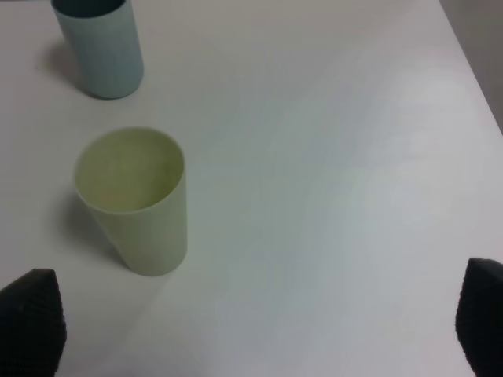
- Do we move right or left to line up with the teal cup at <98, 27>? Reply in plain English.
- It's left for the teal cup at <98, 27>.
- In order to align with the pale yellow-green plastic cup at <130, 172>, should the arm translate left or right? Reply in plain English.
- Left, that's it.
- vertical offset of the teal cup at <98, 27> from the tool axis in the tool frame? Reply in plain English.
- Target offset 0.040 meters up.
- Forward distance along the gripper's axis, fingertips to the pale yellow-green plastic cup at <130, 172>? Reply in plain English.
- 0.247 meters along the approach axis.
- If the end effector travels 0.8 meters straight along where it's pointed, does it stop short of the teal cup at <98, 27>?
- No
